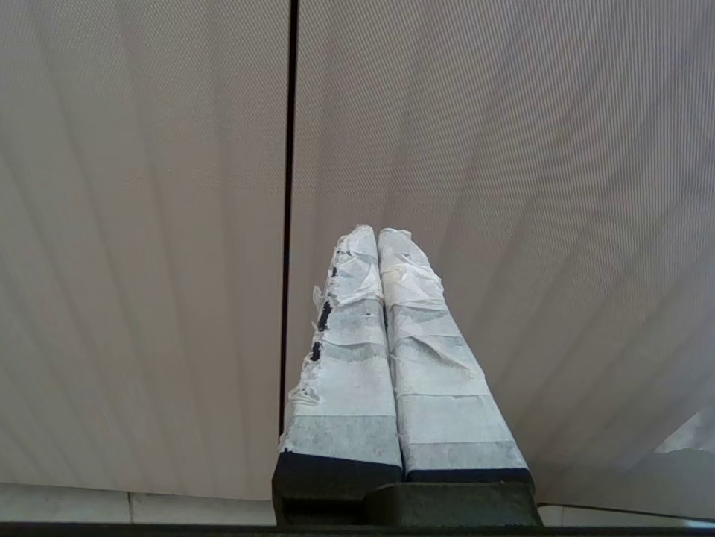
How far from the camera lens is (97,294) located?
35.9cm

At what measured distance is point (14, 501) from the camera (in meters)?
0.622

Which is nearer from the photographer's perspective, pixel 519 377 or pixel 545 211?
pixel 545 211

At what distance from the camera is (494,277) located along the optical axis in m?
0.344

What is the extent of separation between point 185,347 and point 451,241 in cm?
24.2

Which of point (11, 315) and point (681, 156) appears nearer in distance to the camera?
point (681, 156)

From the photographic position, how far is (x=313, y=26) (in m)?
0.231

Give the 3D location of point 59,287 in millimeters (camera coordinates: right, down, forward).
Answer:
(-226, 14, 353)

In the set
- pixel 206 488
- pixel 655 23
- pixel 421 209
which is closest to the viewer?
pixel 655 23

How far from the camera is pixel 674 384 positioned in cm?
43.5

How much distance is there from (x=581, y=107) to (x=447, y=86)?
7.2 centimetres

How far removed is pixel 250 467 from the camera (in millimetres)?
569

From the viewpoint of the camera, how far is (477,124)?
26.5 centimetres

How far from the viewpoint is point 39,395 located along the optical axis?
46.0 centimetres

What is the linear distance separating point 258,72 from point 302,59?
2.4 cm

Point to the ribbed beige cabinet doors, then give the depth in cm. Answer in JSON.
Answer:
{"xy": [82, 224], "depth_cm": 31.2}

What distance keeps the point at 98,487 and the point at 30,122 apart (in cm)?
55.3

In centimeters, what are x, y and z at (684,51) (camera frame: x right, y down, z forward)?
(15.7, -10.4, 23.7)
